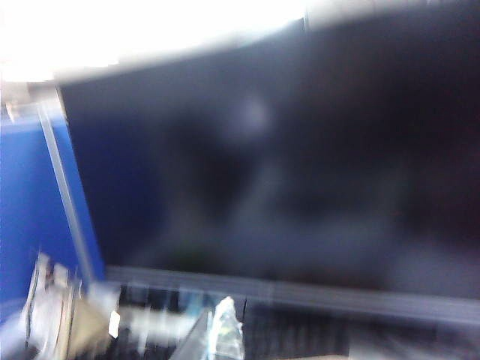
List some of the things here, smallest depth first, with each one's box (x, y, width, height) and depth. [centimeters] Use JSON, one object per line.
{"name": "black computer monitor", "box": [60, 3, 420, 295], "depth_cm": 38.8}
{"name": "black keyboard", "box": [77, 286, 403, 74], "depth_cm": 52.5}
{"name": "blue partition panel", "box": [0, 118, 104, 192], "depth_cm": 73.3}

